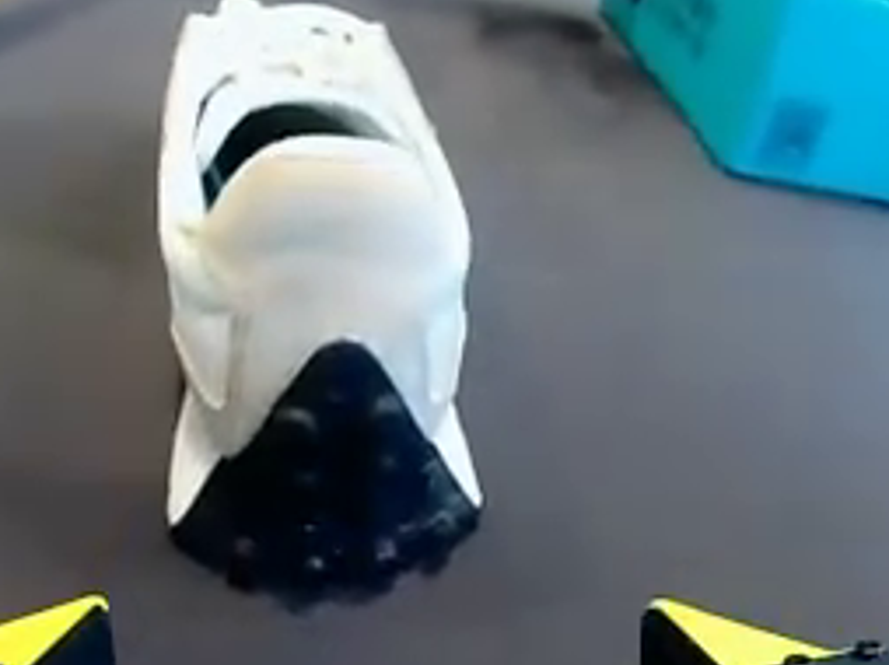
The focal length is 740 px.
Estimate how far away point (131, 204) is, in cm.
34.6
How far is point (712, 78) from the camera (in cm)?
44.0
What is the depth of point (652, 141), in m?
0.451
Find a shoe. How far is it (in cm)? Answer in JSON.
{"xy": [299, 274], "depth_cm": 15.0}
